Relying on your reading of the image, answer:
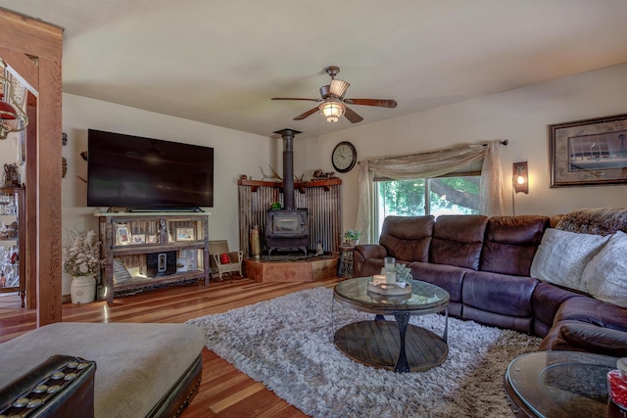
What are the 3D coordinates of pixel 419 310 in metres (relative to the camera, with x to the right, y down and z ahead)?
(0.69, 0.66, 1.97)

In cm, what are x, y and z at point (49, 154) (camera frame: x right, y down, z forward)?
(-194, -40, 223)

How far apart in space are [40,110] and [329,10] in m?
2.23

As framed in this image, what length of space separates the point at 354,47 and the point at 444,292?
2.22 metres

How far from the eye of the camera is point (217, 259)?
4.99 meters

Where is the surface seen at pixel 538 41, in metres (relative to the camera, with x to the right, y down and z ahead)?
(1.96, -1.46, 2.64)

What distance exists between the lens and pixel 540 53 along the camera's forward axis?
2.85 metres

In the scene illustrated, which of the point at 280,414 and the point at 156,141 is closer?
the point at 280,414

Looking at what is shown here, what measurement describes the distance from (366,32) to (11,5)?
2.60 metres

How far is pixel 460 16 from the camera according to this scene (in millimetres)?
2281

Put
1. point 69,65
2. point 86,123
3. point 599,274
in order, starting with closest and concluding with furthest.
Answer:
point 599,274 < point 69,65 < point 86,123

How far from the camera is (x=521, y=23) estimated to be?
2.37 m

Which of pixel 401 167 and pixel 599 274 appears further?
pixel 401 167

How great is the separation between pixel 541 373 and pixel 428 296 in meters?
1.11

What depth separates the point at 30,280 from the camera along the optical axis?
3.49 meters

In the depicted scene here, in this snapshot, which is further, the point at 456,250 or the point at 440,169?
the point at 440,169

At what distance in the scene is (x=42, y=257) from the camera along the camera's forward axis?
2195mm

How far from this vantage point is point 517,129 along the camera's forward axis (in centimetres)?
372

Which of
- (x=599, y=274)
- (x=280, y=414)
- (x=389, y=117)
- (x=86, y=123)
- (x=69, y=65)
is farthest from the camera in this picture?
(x=389, y=117)

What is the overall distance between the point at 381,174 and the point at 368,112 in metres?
1.04

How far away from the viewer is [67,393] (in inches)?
26.8

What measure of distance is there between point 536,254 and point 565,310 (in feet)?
3.41

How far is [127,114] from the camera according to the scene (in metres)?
4.29
